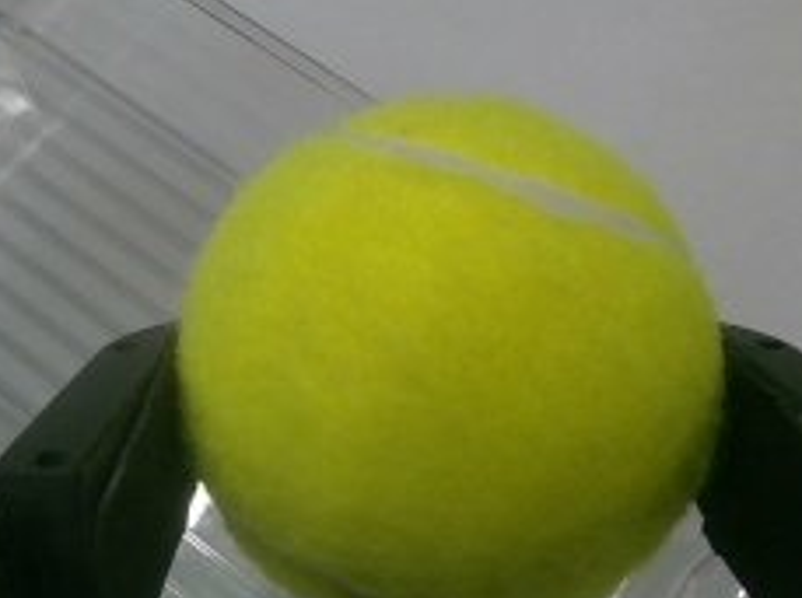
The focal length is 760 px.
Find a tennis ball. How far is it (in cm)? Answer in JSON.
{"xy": [450, 330], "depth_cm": 7.4}
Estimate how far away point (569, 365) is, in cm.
7.5
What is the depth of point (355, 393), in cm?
7.5
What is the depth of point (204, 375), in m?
0.085
